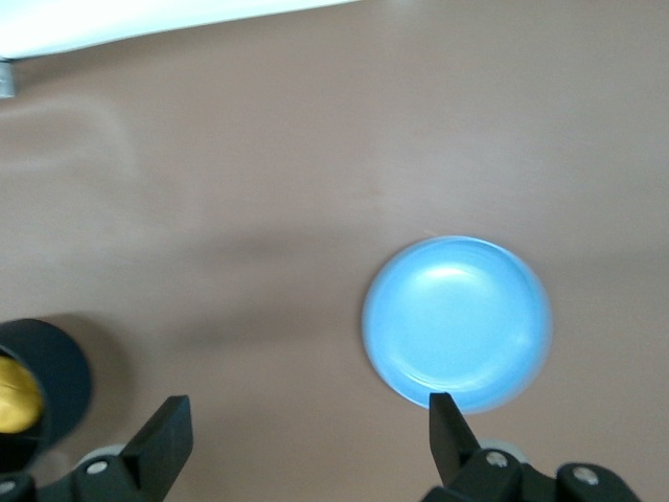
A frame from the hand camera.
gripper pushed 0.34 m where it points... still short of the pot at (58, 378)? No
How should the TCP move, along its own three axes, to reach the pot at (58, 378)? Left 0.289 m, down 0.107 m, forward 0.262 m
